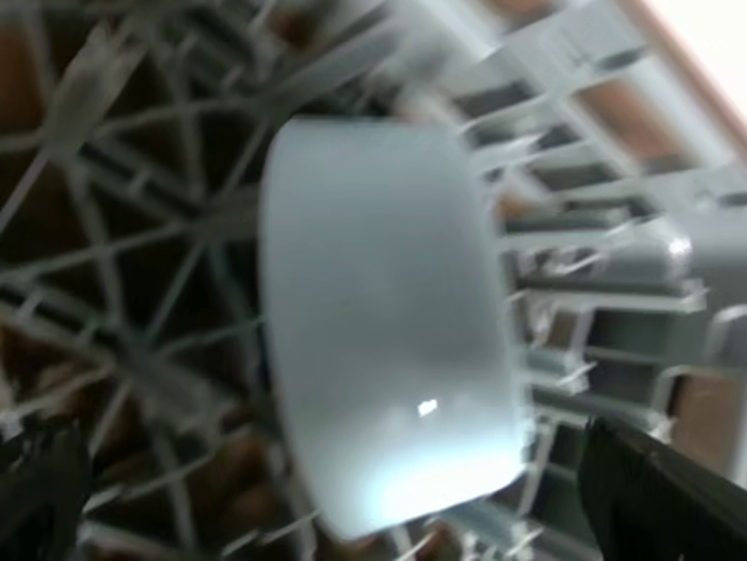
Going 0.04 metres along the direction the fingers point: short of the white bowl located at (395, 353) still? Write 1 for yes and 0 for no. 0
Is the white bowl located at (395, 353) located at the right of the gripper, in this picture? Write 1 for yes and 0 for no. 1
